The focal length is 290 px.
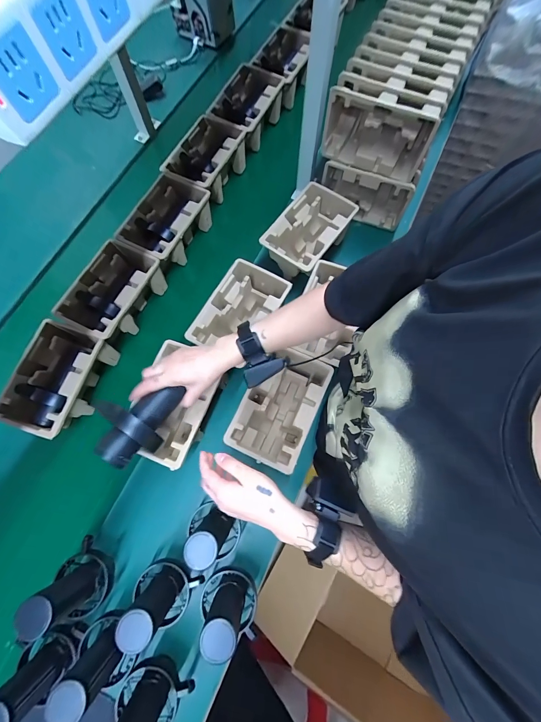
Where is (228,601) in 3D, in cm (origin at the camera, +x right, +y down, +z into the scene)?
(-7.6, 43.0, 51.5)

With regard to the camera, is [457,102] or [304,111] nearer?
[304,111]

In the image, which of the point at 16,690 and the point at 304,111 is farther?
the point at 304,111

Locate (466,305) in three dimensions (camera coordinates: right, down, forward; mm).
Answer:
(144, -41, 212)

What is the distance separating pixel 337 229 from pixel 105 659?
898mm

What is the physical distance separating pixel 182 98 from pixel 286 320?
1.030 metres

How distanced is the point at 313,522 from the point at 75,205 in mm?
1237

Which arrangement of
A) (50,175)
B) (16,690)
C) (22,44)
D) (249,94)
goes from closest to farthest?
(22,44), (16,690), (249,94), (50,175)

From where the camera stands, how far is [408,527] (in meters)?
0.236

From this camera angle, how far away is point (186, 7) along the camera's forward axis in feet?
2.997

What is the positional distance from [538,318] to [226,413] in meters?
0.583

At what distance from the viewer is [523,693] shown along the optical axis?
170mm

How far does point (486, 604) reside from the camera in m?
0.184

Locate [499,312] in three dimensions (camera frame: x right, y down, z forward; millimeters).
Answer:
(149, -32, 188)

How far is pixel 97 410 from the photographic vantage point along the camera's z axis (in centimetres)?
69.8

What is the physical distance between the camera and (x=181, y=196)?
2.368 ft

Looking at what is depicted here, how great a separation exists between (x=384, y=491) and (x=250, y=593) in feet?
1.419

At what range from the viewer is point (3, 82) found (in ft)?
0.527

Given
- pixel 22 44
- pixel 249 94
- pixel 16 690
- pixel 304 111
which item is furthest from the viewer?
pixel 249 94

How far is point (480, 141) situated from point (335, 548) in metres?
1.298

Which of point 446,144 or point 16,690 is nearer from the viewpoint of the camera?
point 16,690

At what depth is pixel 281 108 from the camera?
2.947ft

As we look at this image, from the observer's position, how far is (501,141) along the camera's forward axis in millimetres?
948
